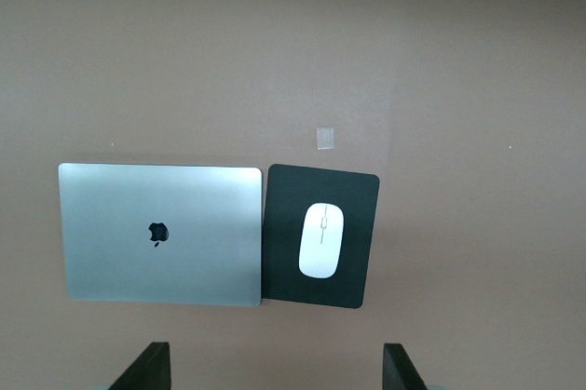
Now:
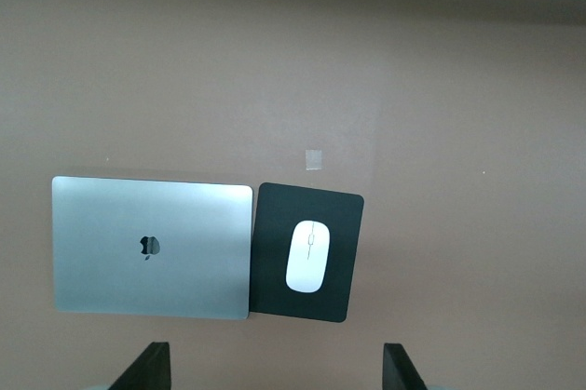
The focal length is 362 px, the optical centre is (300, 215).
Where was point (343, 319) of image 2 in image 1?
[359, 305]
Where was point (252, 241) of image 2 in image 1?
[263, 225]
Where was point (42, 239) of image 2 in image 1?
[52, 227]
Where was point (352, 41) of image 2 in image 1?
[365, 8]
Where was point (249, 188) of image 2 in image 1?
[258, 170]
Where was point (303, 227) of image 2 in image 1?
[315, 210]
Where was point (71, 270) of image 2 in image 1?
[82, 258]
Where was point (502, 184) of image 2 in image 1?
[530, 160]
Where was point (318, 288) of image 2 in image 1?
[332, 273]
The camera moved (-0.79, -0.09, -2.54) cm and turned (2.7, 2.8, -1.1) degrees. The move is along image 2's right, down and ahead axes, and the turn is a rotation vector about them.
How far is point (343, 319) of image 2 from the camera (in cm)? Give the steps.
In image 1: (359, 305)
Lens distortion: small
With the camera's turn undone = (359, 305) rotated by (-2.7, -2.8, 1.1) degrees = (340, 324)
Shift in y = 324 − 319 = 5 px, too small to triangulate
Estimated depth ≈ 57.9 cm
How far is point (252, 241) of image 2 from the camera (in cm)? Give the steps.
In image 1: (263, 225)
Lens distortion: small
With the camera's turn undone = (263, 225) rotated by (-2.7, -2.8, 1.1) degrees = (245, 241)
Shift in x = 245 − 252 = -7 px, too small to triangulate
Estimated depth ≈ 56.2 cm
